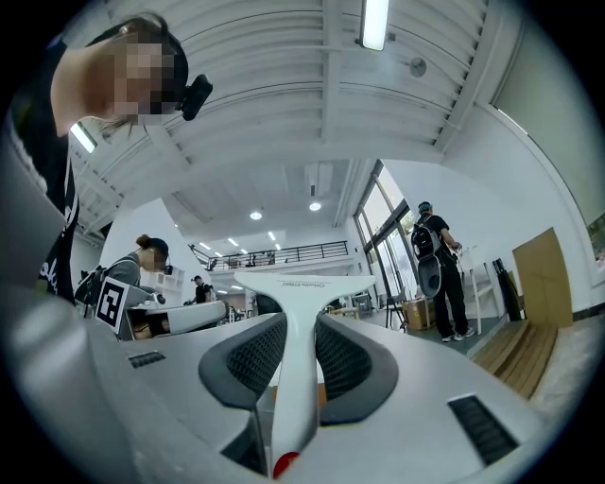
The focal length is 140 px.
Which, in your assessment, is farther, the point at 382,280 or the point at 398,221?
the point at 382,280

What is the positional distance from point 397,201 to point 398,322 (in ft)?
10.112

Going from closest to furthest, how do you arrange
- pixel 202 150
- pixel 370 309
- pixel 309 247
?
pixel 202 150 → pixel 370 309 → pixel 309 247

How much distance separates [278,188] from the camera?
597.8cm

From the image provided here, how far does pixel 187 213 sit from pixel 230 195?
2.850m

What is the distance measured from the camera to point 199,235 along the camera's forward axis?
724.6 centimetres

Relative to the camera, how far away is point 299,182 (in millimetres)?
5786

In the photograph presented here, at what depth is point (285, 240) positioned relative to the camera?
25.246 feet

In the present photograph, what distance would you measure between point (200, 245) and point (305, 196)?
691.0 cm

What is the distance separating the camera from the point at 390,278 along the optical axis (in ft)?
13.498

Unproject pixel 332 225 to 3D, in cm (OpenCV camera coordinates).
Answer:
(163.8, -81.4, 785.4)

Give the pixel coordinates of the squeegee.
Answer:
[294, 312]

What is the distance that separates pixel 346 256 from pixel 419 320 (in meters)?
5.300

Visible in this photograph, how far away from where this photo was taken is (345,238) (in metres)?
7.501

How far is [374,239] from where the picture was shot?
15.993ft

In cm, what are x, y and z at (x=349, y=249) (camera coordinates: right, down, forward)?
(235.0, 46.9, 702.0)

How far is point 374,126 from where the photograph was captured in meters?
1.404

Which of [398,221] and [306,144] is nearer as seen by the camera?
[306,144]
